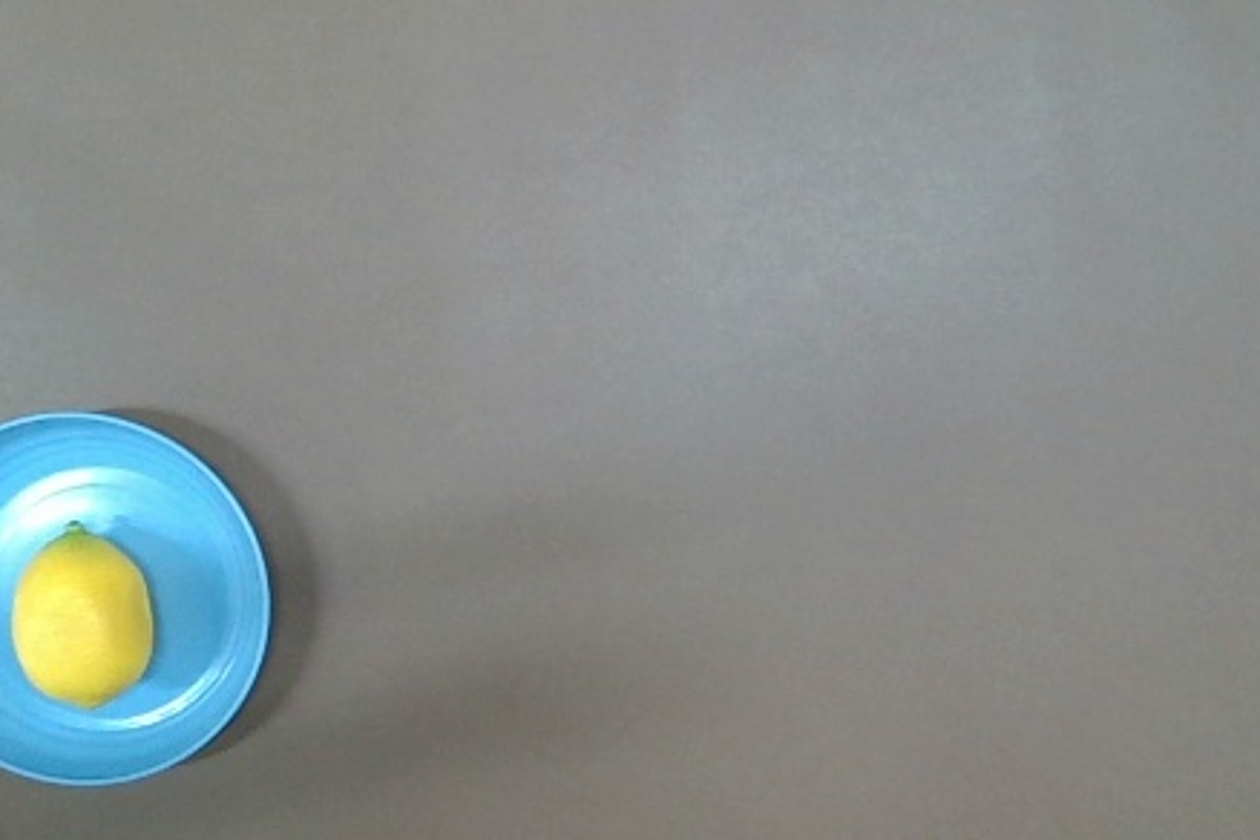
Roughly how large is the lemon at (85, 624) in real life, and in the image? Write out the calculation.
Actual size ≈ 7.8 cm
Edges: (26, 565), (138, 677)
Size in the image = √((138 - 26)² + (677 - 565)²) = 158 px
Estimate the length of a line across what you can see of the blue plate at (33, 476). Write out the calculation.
Actual size ≈ 19.8 cm
Edges: (77, 415), (77, 783)
Size in the image = 783 - 415 = 368 px
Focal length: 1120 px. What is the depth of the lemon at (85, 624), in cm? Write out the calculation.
Distance from the camera = focal length × actual size / size in the image = 1120 × 7.8 / 158 = 55.3 cm
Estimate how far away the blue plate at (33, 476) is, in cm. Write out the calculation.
Distance from the camera = focal length × actual size / size in the image = 1120 × 19.8 / 368 = 60.3 cm
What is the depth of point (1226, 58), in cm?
59.2
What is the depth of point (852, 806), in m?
0.627
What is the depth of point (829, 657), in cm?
61.8
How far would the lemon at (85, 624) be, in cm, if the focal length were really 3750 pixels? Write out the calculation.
Distance from the camera = focal length × actual size / size in the image = 3750 × 7.8 / 158 = 185.1 cm
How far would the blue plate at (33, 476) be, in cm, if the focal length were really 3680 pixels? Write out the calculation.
Distance from the camera = focal length × actual size / size in the image = 3680 × 19.8 / 368 = 198.0 cm
